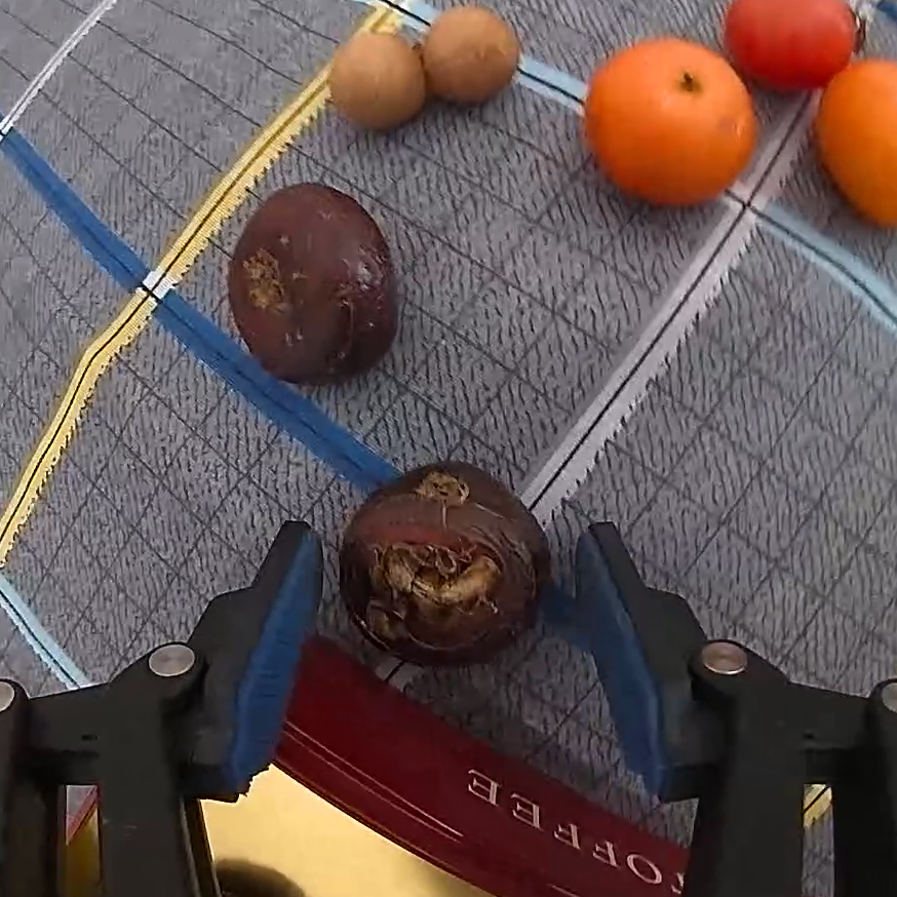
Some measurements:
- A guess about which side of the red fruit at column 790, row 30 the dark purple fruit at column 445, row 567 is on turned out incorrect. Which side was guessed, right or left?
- Right.
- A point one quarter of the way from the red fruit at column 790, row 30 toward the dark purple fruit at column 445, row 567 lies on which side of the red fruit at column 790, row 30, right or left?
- Left.
